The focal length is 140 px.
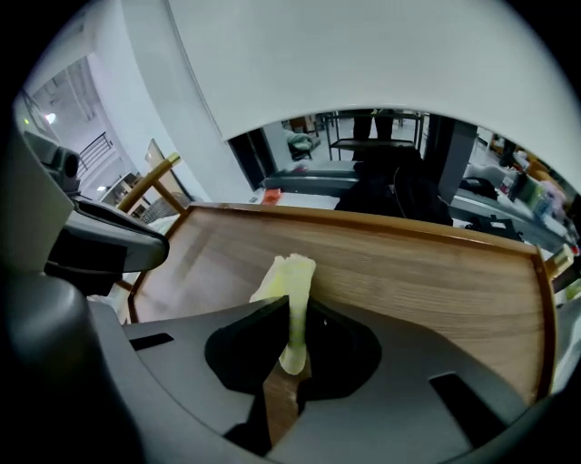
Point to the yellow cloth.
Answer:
(288, 276)

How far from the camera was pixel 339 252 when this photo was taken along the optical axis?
0.409 ft

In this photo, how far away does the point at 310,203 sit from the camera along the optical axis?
24.61 inches

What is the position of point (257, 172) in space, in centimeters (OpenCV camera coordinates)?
(-23.1, -35.2, 77.9)

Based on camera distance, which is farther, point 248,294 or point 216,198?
point 216,198

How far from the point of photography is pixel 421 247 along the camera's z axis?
99 millimetres

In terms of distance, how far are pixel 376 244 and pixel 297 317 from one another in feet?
0.308

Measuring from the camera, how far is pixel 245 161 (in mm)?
690

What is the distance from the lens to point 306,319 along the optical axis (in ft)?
0.302

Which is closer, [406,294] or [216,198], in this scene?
[406,294]

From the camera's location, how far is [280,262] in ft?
0.433

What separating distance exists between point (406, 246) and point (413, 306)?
0.054 meters

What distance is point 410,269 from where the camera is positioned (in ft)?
0.305

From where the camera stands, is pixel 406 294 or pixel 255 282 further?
pixel 255 282

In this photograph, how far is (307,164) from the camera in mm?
942

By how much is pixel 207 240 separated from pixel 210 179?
0.521 metres

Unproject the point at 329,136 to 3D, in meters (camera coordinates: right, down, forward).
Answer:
(0.265, -0.747, 0.945)

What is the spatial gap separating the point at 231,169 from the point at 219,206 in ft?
1.776
